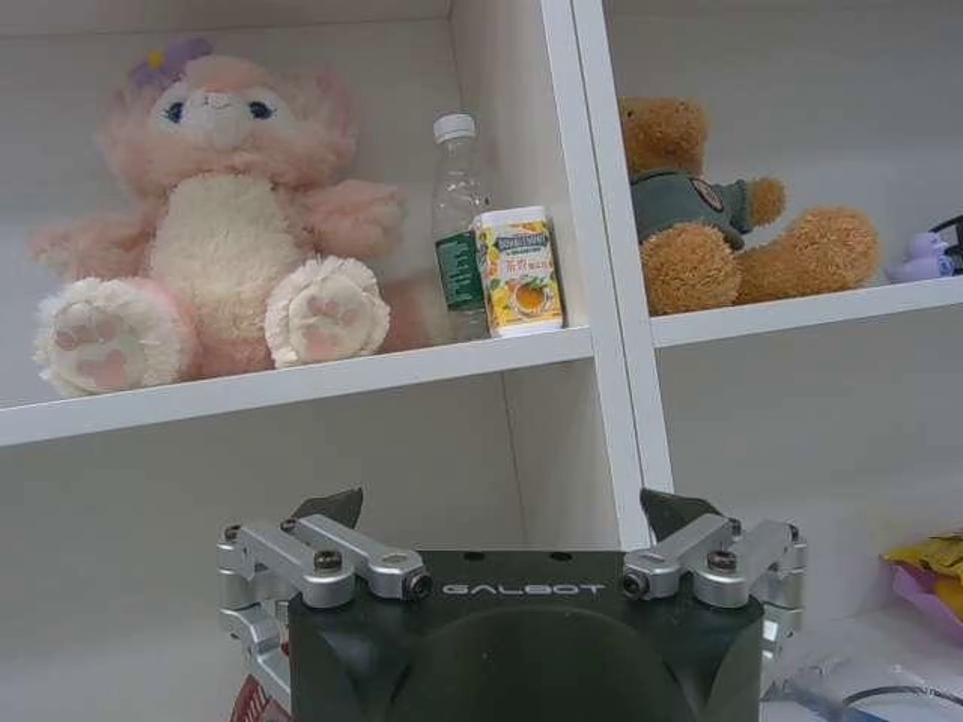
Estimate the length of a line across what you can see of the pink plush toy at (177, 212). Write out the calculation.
True size: about 22.4 cm
Opposite edges: (43, 231), (377, 184)
Size in pixels = sqrt((377 - 43)^2 + (231 - 184)^2) = 337 px
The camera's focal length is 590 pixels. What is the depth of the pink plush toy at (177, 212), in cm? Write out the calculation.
Distance = focal length * true size / size in pixels = 590 * 22.4 / 337 = 39.2 cm
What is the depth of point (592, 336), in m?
0.338
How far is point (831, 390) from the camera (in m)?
0.637
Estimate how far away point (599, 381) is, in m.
0.338
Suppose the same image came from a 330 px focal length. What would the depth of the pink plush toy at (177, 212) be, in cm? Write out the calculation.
Distance = focal length * true size / size in pixels = 330 * 22.4 / 337 = 21.9 cm
